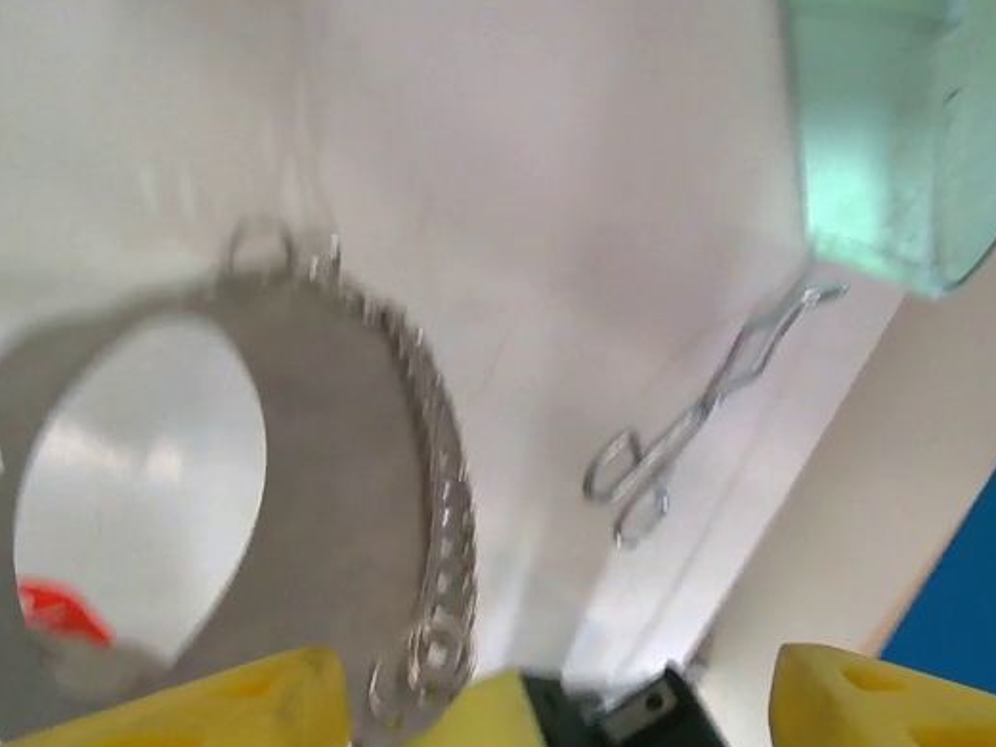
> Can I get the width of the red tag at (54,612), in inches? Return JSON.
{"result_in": 0.6}
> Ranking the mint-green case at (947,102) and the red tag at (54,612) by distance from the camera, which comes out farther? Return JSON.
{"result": "mint-green case"}
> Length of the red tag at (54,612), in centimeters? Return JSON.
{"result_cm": 3.4}
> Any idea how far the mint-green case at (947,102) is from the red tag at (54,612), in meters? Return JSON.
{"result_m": 0.423}
